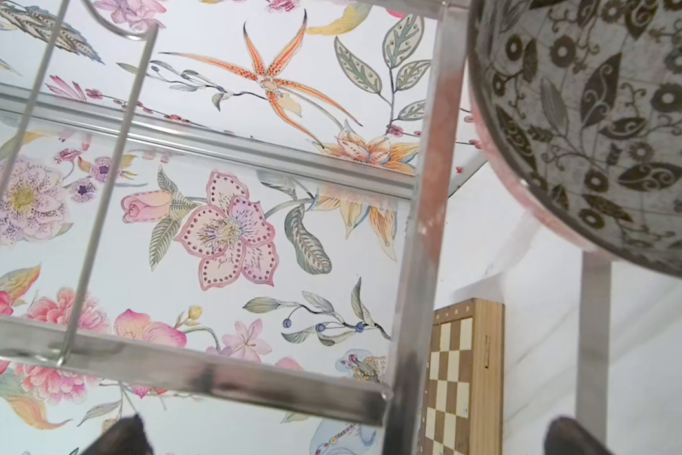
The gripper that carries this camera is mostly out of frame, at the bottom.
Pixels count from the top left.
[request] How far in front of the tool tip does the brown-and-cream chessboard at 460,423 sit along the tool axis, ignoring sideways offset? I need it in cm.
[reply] 18.7 cm along the approach axis.
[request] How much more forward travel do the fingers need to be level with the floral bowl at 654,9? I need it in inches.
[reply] About 4.5 in, forward only.
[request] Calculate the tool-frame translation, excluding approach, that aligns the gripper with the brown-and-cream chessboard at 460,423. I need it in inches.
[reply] The gripper should go 3.9 in right and 9.2 in down.
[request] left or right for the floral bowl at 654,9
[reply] Right, as far as I can tell.
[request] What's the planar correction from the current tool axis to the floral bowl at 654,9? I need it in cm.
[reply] To line the gripper up with the floral bowl at 654,9 in its own frame, it should move 11.6 cm right and 7.5 cm up.
